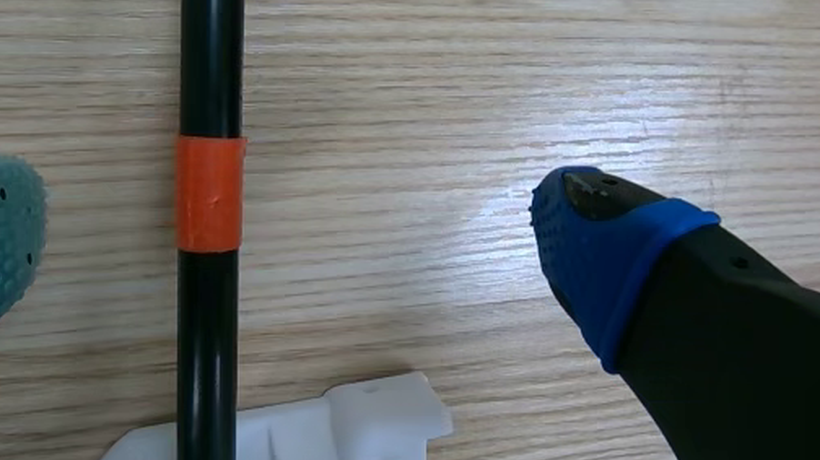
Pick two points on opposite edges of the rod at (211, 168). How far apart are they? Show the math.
Actual size ≈ 1.3 cm
Endpoints: (178, 168), (241, 169)
Size in the image = √((241 - 178)² + (169 - 168)²) = 63 px
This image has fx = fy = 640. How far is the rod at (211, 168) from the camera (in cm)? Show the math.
Distance = focal length × actual size / size in the image = 640 × 1.3 / 63 = 13.2 cm
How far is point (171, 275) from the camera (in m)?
0.150
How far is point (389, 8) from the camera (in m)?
0.155
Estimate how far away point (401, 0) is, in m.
0.156
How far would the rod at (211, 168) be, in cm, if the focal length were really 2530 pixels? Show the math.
Distance = focal length × actual size / size in the image = 2530 × 1.3 / 63 = 52.2 cm
